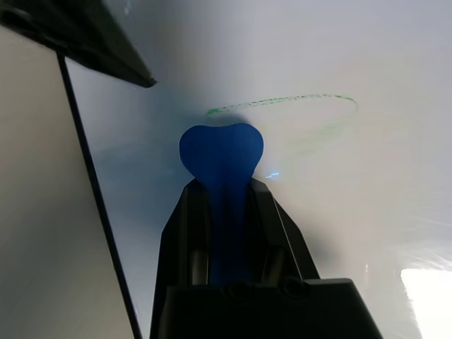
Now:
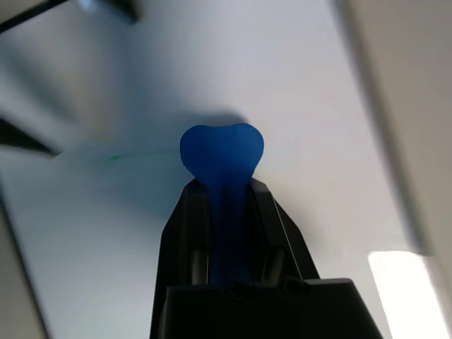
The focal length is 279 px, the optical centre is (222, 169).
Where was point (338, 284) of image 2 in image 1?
on the gripper
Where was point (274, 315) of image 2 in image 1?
on the gripper
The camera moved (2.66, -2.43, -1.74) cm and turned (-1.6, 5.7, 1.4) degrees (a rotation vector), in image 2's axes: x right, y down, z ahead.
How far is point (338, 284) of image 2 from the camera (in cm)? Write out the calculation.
Same point in image 1: it moves with the camera, so can't triangulate
Depth by eye ~ 6.7 cm
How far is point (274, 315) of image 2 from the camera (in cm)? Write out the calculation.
Same point in image 1: it moves with the camera, so can't triangulate
Depth by eye ~ 5.9 cm
